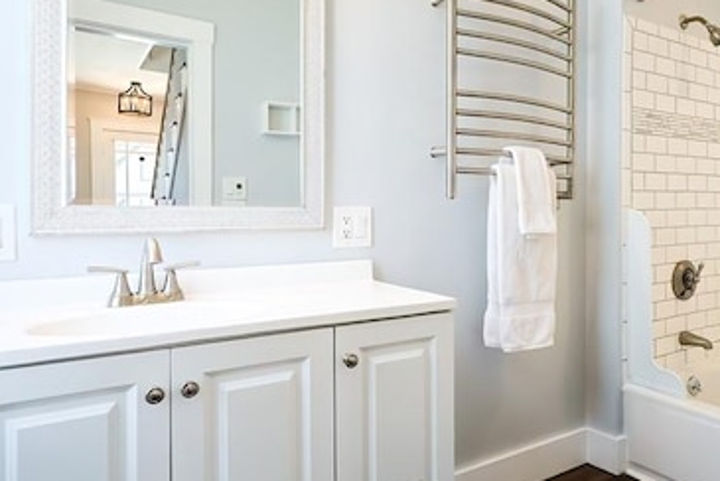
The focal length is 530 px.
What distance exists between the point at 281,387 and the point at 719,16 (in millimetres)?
2571

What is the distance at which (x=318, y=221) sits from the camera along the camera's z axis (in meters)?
1.62

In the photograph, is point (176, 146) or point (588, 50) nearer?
point (176, 146)

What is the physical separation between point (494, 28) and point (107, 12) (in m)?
1.21

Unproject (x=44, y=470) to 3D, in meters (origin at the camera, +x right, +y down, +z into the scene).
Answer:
(-0.50, 0.37, 0.98)

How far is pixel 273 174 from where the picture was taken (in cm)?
157

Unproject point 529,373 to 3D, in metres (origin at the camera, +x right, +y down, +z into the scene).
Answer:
(0.67, 0.52, 2.01)

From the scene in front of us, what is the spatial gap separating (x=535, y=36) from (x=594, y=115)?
1.39 feet

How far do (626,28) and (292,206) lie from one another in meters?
1.51

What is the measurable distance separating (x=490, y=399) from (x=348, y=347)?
0.97 m

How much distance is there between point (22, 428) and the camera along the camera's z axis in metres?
0.97

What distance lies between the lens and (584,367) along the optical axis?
216 cm

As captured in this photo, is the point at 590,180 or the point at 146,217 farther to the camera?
the point at 590,180

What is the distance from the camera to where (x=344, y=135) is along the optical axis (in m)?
1.66

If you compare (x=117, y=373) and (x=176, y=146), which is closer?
(x=117, y=373)

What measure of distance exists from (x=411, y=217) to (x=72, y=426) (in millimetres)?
1074

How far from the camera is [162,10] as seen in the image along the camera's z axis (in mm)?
1466

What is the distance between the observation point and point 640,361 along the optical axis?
6.46 feet

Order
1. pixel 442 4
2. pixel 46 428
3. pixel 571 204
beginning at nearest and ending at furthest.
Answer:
pixel 46 428, pixel 442 4, pixel 571 204

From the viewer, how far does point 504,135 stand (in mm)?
1767

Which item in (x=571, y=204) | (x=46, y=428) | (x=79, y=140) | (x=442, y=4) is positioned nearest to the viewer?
(x=46, y=428)

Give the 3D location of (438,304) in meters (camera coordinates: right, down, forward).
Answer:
(0.20, 0.16, 1.28)

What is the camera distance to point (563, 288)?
6.83 ft
